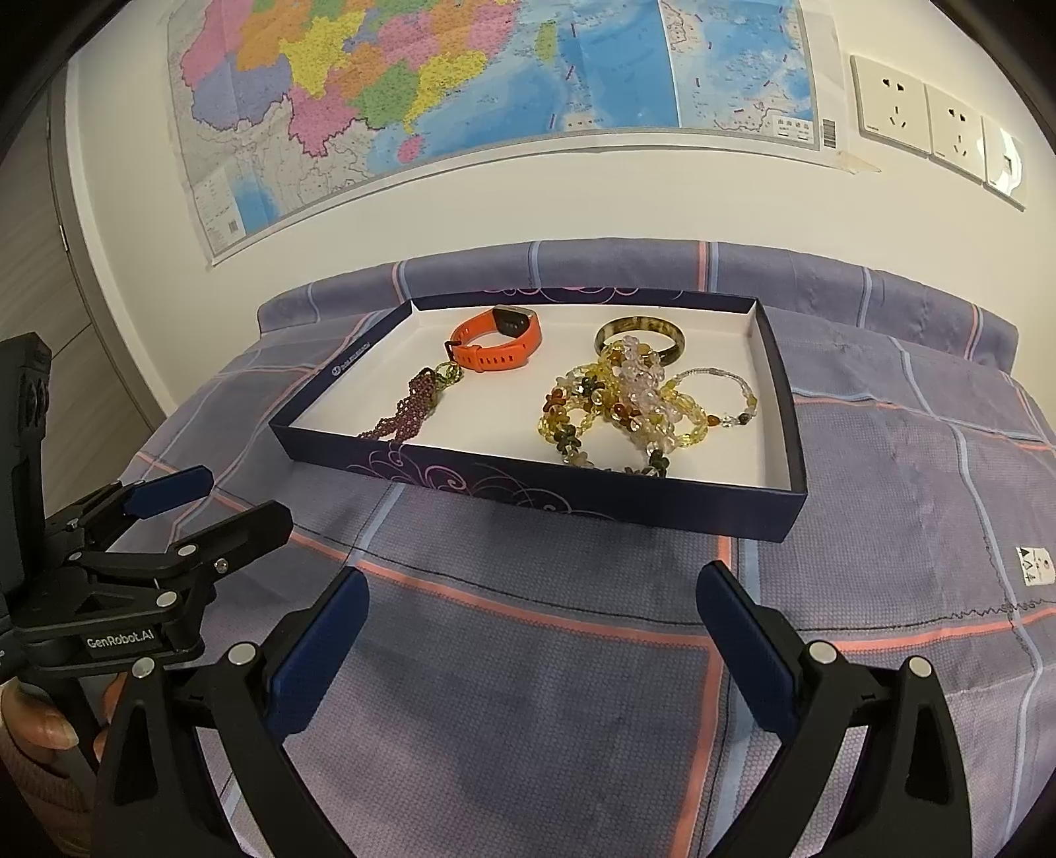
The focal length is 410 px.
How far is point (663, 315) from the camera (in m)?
0.271
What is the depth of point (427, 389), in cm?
25.0
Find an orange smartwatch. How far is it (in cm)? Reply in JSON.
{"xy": [519, 323], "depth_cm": 28.7}
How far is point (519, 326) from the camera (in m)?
0.289
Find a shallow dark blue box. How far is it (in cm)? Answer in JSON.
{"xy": [684, 505], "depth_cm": 14.6}
